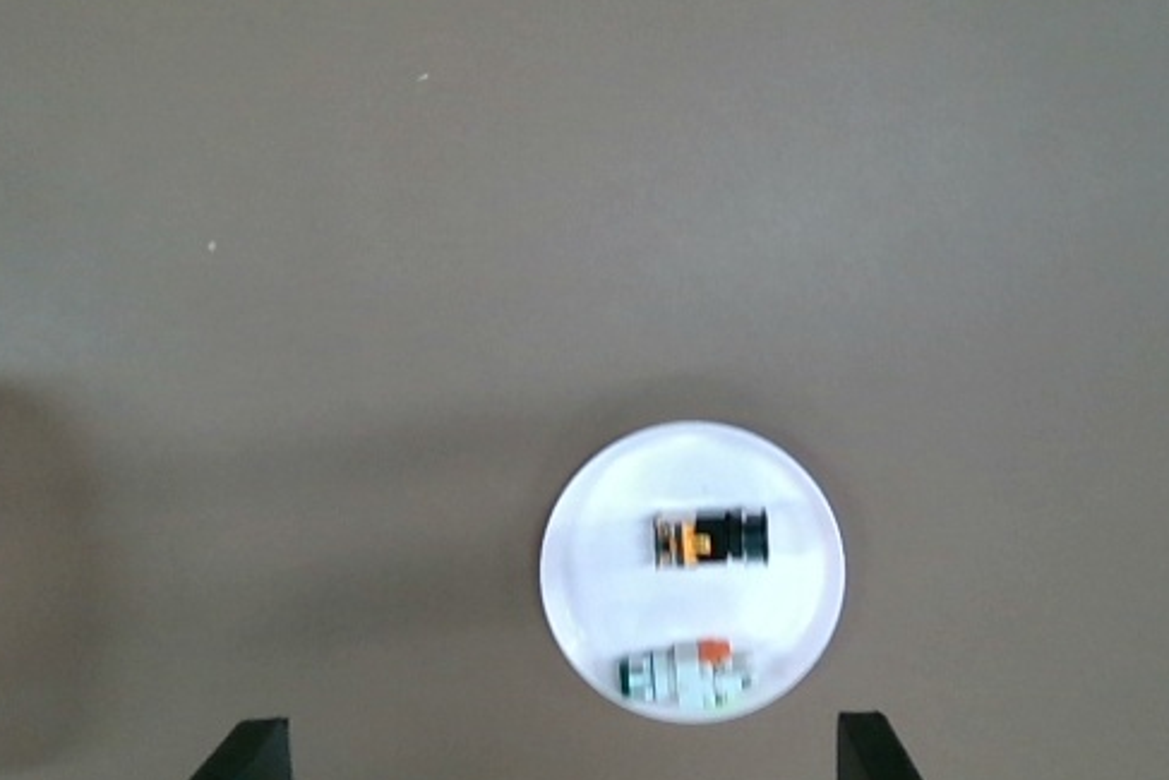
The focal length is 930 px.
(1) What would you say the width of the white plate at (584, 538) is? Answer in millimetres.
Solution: That'd be about 186 mm.
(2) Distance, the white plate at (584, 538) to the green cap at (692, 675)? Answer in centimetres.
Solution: 10.5 cm or so.
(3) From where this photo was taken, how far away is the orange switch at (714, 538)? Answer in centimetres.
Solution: 54.5 cm.
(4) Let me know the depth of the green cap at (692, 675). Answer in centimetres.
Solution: Looks like 55.9 cm.
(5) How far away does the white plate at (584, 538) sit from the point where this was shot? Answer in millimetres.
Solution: Estimated at 575 mm.
